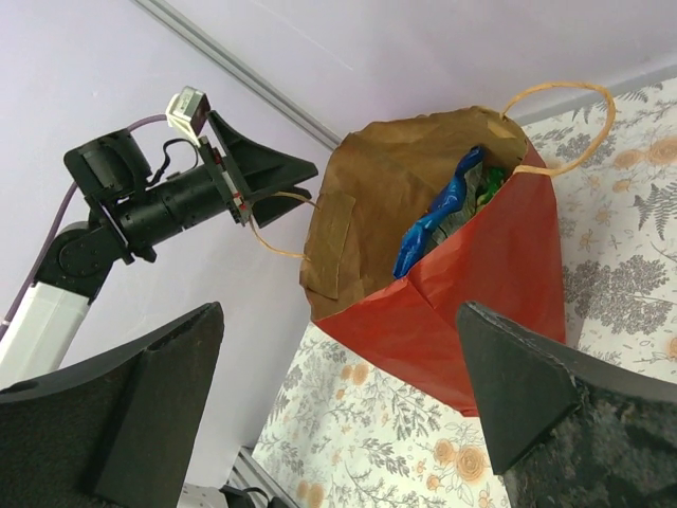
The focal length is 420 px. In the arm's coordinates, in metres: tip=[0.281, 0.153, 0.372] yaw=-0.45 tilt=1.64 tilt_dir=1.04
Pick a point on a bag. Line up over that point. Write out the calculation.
Bag: at (386, 171)
Spot straight below the gripper: right of the picture
Gap right in the picture ≈ -0.107 m
Gap up in the picture ≈ 0.401 m
Picture right, in the arm's axes = (cos(yaw), sin(yaw)) = (cos(-0.45), sin(-0.45)) = (0.900, -0.435)
Picture up, in the arm's axes = (-sin(yaw), cos(yaw)) = (0.435, 0.900)
Move = gap right × picture right + gap up × picture up = -0.107 × (0.900, -0.435) + 0.401 × (0.435, 0.900) = (0.078, 0.407) m
New position = tip + move = (0.281, 0.153) + (0.078, 0.407) = (0.359, 0.560) m
Length of the move = √(0.078² + 0.407²) = 0.414 m
Lined up before moving (within 0.02 m)? 0.414 ≥ 0.02, so no
